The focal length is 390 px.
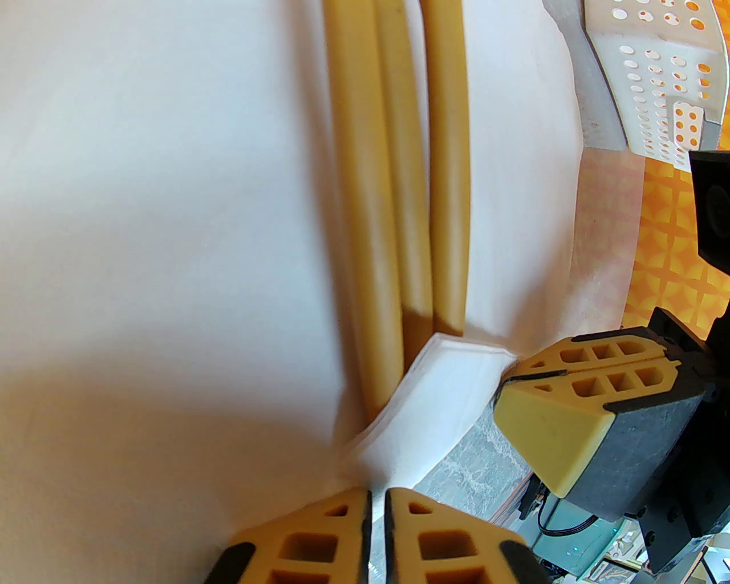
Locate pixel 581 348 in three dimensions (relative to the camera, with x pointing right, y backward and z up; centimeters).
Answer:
(7.7, -12.1, -1.6)

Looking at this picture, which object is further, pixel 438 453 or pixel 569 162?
pixel 569 162

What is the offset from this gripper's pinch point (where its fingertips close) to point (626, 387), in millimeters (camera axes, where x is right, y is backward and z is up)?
(87, -6, 20)

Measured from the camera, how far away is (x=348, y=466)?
0.08m

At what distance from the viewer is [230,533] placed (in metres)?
0.06

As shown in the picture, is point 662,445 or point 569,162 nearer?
point 662,445

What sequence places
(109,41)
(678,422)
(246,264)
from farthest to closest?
(678,422) > (246,264) > (109,41)

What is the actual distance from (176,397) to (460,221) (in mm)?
57

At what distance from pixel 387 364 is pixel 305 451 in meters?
0.02

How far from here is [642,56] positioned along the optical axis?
122mm

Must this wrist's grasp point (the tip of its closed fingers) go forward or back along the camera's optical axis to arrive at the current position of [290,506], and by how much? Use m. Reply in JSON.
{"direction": "back", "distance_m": 0.020}

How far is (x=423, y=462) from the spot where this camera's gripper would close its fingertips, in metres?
0.02

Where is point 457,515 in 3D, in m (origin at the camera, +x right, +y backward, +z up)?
(0.019, -0.071, -0.045)

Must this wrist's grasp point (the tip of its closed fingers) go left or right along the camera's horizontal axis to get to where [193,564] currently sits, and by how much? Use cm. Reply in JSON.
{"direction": "left", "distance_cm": 3.0}

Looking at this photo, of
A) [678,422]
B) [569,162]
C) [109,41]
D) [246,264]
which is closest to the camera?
[109,41]

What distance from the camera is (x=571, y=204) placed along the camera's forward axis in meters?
0.15

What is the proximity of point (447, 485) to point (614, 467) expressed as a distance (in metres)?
0.07

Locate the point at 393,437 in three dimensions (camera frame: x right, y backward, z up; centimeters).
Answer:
(0.6, -8.3, -3.0)

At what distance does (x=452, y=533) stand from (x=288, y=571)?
3.4 centimetres

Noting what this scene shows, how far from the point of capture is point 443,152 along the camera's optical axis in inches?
2.45

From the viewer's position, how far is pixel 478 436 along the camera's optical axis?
0.14 metres

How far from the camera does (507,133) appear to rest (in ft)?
0.30

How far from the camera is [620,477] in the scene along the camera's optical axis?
0.09 m

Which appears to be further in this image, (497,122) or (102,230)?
(497,122)

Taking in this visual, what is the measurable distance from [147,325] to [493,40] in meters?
0.10

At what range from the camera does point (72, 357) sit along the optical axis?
3.6 centimetres

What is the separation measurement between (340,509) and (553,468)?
66 mm
